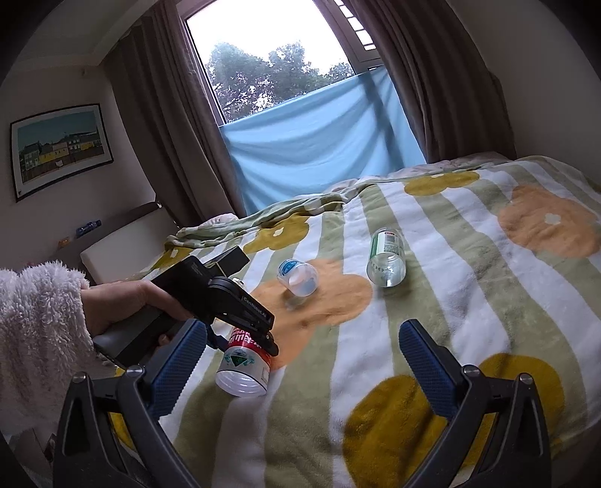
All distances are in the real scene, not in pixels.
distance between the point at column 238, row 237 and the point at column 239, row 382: 72 cm
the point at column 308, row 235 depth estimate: 68 cm
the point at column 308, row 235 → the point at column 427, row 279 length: 42 cm
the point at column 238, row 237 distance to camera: 90 cm
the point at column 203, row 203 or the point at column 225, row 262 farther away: the point at column 203, row 203
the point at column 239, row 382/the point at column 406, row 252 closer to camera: the point at column 239, row 382
